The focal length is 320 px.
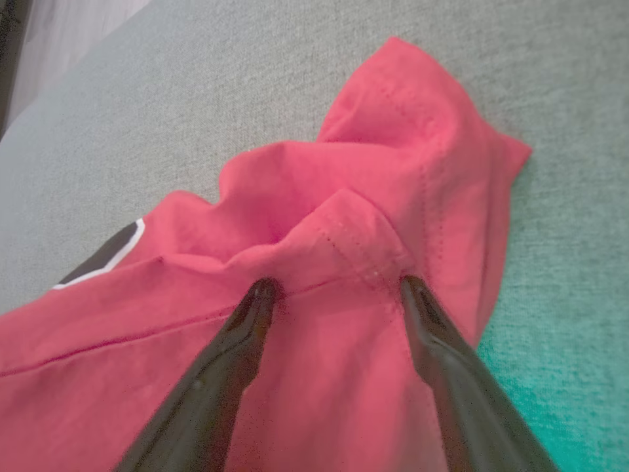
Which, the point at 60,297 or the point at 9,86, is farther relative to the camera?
the point at 9,86

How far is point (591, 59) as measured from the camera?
0.304ft

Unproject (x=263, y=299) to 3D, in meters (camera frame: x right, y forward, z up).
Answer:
(-0.016, 0.100, -0.020)

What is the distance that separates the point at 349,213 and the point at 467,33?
0.258 feet

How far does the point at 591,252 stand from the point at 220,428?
0.106 metres

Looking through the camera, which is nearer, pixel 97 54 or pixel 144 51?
pixel 144 51

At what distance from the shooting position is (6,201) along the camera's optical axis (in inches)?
13.88

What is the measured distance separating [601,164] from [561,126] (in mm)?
16

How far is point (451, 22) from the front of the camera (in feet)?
0.387

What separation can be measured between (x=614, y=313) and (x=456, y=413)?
0.056 m

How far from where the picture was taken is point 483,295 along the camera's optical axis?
3.63 inches

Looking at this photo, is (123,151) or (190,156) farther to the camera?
(123,151)

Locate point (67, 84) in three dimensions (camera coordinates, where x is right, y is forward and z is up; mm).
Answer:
(-239, 327, 146)

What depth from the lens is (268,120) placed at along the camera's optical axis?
15.4 centimetres

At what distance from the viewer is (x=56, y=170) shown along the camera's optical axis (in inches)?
11.21

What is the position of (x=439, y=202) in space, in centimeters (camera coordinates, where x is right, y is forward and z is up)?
(3.7, 9.3, 1.0)

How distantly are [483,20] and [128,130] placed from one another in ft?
0.703

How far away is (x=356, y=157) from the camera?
0.335ft

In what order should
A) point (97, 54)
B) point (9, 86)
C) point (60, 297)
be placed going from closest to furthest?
point (60, 297) → point (97, 54) → point (9, 86)

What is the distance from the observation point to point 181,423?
6.2 centimetres

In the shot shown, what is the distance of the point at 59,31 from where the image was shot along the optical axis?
144.6cm

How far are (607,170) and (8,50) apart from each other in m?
2.680

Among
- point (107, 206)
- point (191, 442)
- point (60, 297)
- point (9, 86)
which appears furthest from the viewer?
point (9, 86)
